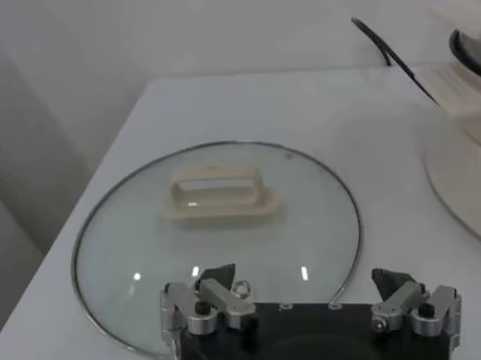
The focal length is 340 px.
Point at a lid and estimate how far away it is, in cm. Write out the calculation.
Position in the image: (242, 203)
Edges: (74, 287), (350, 194)
Size in the image = √((350 - 74)² + (287 - 194)²) = 291 px
Physical size ≈ 26.9 cm
Distance = focal length × physical size / size in the image = 340 × 26.9 / 291 = 31.4 cm
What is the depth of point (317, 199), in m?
0.35
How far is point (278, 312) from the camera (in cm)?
15.7
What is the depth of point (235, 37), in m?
0.57
